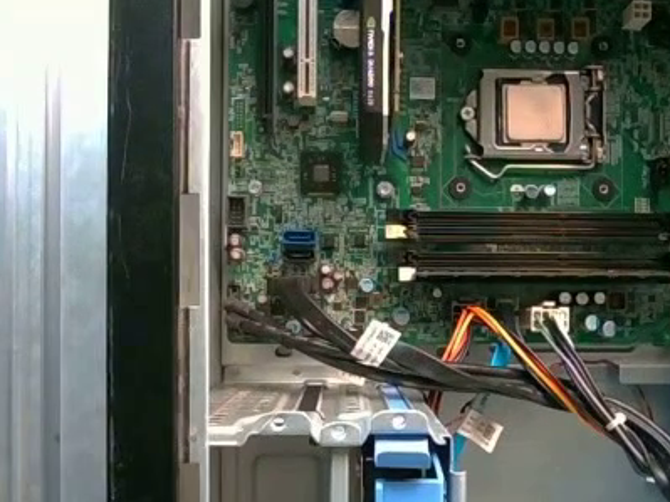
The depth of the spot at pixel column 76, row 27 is 36.6 centimetres.
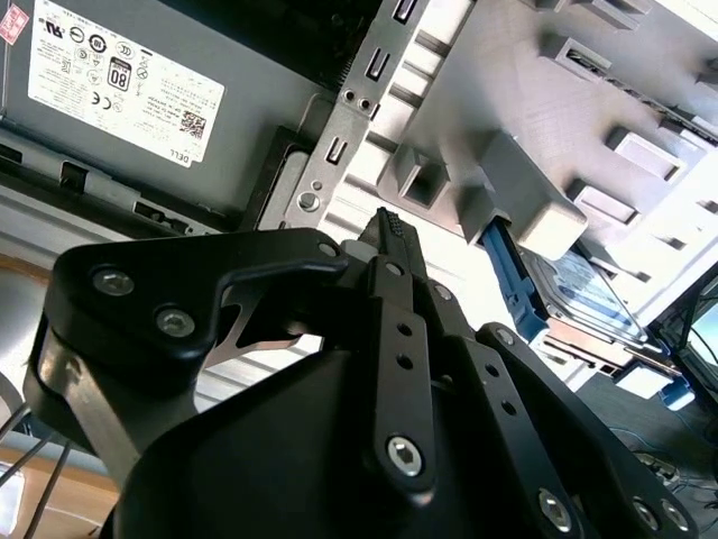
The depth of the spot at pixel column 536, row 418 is 9.9 centimetres.
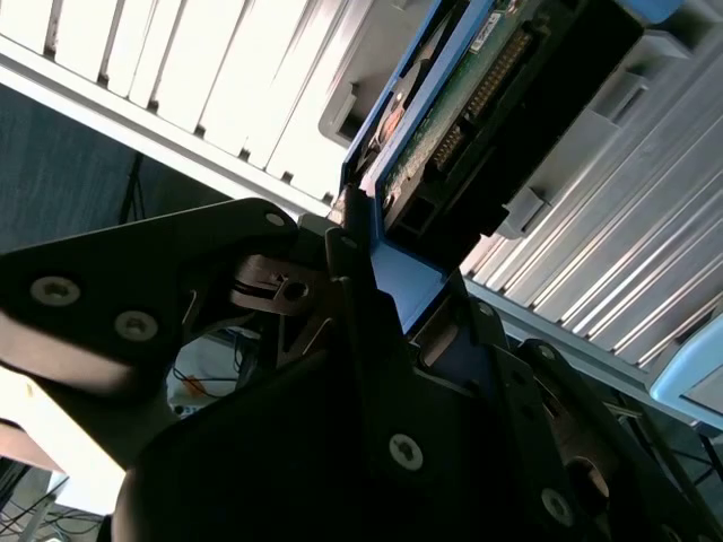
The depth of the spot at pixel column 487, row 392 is 9.2 centimetres.
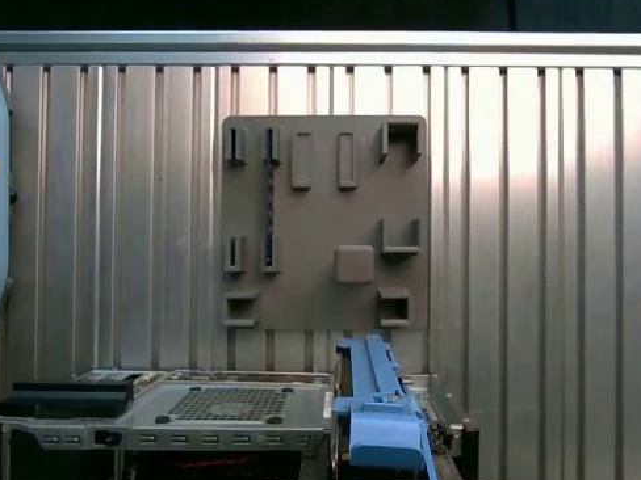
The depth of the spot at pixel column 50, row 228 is 54.6 centimetres.
